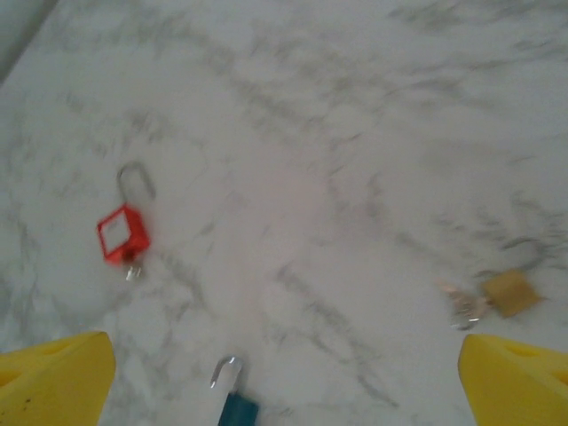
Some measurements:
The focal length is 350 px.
Q1. Guess how far point (466, 380) is from the lens. I need it in centimetres. A rough figure will do. Just the number.
A1. 9

Q2. What is the Euclidean distance between point (95, 272) and point (381, 272), in centimetres? A rough figure will do. Just the number.
A2. 27

Q3. How far from the camera would you say point (204, 398) is, in centimetres? A rough figure will do. Just the number.
A3. 27

Q4. Judging from the image, how far is point (151, 59) from point (378, 265), in centimetres? A rough figure will do. Just the number.
A4. 37

